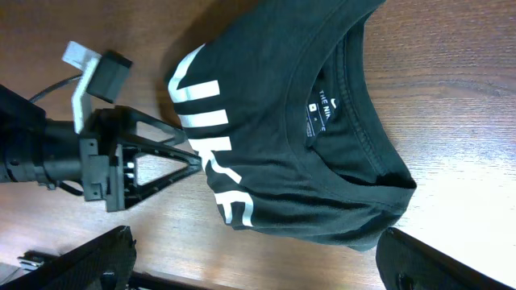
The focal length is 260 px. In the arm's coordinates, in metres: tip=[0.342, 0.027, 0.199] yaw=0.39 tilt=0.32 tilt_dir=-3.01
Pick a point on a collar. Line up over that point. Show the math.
Collar: at (323, 121)
Where the gripper would land: (312, 120)
Offset right in the picture ~ 0.011 m
Offset up in the picture ~ 0.000 m
Picture right, in the arm's axes = (cos(yaw), sin(yaw)) = (cos(0.39), sin(0.39)) = (0.925, 0.380)
Picture up, in the arm's axes = (-sin(yaw), cos(yaw)) = (-0.380, 0.925)
Move = offset right * picture right + offset up * picture up = 0.011 * (0.925, 0.380) + 0.000 * (-0.380, 0.925) = (0.010, 0.004) m
Goal = tip + move = (0.342, 0.027) + (0.010, 0.004) = (0.352, 0.031) m
Length of the move = sqrt(0.010**2 + 0.004**2) = 0.011 m
Lined up before moving (within 0.02 m)? 0.011 < 0.02, so yes
